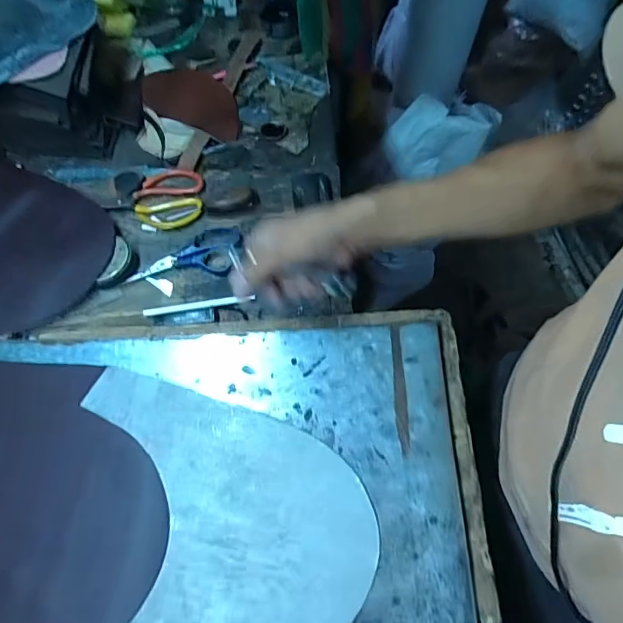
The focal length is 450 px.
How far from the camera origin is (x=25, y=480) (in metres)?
0.493

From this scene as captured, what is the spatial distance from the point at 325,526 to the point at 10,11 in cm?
82.0

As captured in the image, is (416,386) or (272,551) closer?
(272,551)

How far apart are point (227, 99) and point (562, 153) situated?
57.6 cm

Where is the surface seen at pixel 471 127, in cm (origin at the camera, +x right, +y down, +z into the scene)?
(35.8, -41.1, 100.4)

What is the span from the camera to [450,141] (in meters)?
1.021

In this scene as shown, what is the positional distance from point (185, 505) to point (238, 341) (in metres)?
0.181

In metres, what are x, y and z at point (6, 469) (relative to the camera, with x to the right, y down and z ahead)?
(-0.336, 0.175, 0.496)

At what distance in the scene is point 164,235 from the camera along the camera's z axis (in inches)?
24.99

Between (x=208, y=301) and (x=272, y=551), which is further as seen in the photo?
(x=208, y=301)

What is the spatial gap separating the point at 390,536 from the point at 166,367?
0.983 feet

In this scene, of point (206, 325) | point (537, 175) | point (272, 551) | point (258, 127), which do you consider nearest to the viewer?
point (537, 175)

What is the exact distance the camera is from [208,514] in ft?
1.476

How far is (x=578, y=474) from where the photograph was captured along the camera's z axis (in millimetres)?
322

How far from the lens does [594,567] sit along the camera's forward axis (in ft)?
1.052

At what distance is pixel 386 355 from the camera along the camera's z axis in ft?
1.631

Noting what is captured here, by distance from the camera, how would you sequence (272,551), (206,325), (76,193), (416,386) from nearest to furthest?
(272,551) → (416,386) → (206,325) → (76,193)

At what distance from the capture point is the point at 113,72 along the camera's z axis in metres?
0.741

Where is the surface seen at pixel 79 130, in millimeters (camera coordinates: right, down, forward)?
(-354, -276, 687)

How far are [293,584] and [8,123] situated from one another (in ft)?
2.455

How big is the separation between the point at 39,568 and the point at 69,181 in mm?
523

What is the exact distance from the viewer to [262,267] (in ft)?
1.454

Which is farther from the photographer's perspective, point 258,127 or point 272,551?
point 258,127
